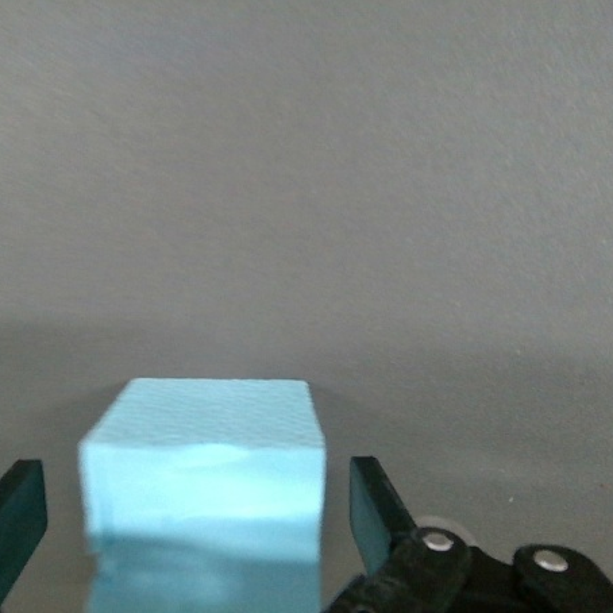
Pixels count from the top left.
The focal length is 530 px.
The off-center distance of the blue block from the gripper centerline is 0.003m right.
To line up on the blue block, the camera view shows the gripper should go up.
